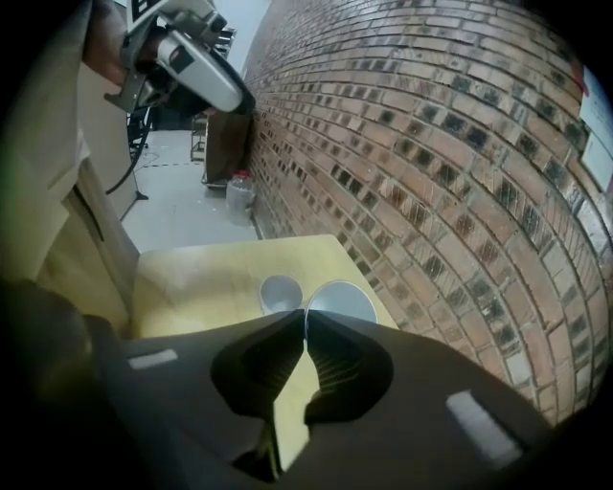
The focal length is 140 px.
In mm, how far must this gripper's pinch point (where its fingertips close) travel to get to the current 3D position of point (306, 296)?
252

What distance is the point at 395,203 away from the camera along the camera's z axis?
0.358m

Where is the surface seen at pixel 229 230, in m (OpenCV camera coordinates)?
(-0.749, -0.085, 1.311)

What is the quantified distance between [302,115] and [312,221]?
58.3 cm

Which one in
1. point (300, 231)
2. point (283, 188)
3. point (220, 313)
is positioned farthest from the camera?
point (283, 188)

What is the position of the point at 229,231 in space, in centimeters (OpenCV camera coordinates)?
(-74.4, -7.6, 130.2)

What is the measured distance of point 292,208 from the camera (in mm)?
811

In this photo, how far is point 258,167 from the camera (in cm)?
125.9

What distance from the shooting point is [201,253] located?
305 millimetres

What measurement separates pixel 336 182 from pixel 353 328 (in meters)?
0.528

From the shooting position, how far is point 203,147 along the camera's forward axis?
2067 mm

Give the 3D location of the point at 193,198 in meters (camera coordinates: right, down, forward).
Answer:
(-1.294, -0.465, 1.391)

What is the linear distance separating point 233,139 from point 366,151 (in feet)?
4.648

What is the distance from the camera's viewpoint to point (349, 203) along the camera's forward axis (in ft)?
1.606

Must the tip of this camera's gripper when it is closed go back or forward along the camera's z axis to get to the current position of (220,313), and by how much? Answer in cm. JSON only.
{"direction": "forward", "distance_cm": 13.3}

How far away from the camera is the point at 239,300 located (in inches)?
10.79

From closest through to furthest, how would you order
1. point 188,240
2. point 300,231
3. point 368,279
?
point 368,279 → point 300,231 → point 188,240

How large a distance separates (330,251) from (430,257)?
299mm

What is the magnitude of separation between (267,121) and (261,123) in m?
0.166

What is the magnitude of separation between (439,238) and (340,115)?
539mm

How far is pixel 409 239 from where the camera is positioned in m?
0.337

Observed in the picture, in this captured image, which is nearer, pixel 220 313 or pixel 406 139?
pixel 220 313

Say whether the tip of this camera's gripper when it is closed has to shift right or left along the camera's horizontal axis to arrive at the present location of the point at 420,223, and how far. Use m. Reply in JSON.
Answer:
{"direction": "right", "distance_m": 0.294}

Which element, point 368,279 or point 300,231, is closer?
point 368,279

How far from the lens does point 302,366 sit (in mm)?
226

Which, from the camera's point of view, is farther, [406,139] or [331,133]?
[331,133]

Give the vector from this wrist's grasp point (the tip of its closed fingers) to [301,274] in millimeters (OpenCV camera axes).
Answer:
(-7, 41, 275)
